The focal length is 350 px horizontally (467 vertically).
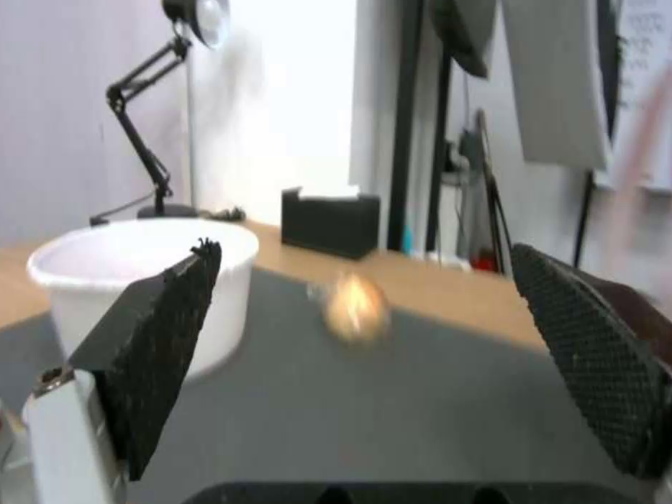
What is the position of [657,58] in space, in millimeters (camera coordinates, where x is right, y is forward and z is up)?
(1885, 2031, 851)

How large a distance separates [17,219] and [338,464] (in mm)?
1292

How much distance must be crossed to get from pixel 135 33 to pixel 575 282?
52.72 inches

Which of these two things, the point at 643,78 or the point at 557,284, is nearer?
the point at 557,284

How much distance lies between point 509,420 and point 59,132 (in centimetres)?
137.1

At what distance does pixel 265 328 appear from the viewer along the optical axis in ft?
1.587

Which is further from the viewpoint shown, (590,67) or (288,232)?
(590,67)

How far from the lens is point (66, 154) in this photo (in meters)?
1.138

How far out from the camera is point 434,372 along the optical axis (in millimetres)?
416

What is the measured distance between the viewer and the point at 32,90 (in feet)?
3.534

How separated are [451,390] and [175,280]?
35.7 cm

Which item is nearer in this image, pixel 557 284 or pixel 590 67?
pixel 557 284

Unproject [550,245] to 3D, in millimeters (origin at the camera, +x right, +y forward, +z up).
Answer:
(1642, 2647, 38)

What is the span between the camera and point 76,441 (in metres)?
0.061

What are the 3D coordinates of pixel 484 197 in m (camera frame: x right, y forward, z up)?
(1.178, 2.757, 0.326)

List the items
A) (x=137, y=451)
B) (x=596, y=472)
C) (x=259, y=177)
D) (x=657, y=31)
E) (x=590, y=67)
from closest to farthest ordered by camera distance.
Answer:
1. (x=137, y=451)
2. (x=596, y=472)
3. (x=259, y=177)
4. (x=590, y=67)
5. (x=657, y=31)

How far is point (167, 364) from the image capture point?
91 mm

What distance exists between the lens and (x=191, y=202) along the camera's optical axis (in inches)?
43.13

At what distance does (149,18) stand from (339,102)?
685 mm

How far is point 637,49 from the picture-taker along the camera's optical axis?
6.804ft

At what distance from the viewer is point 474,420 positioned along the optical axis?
1.142 ft

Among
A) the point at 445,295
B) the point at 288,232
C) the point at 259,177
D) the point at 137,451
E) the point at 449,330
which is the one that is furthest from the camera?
the point at 259,177

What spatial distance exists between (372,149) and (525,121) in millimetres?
1187
